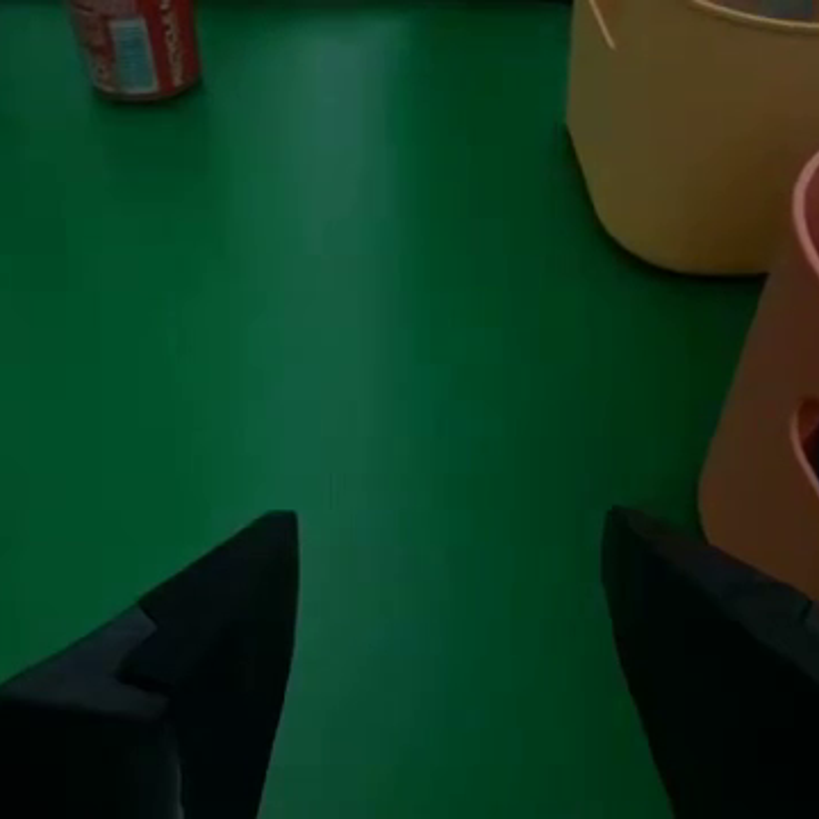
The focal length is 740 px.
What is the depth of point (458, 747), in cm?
20.9
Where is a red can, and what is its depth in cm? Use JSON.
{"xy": [135, 46], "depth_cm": 38.1}
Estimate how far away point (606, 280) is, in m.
0.324
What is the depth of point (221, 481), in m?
0.262
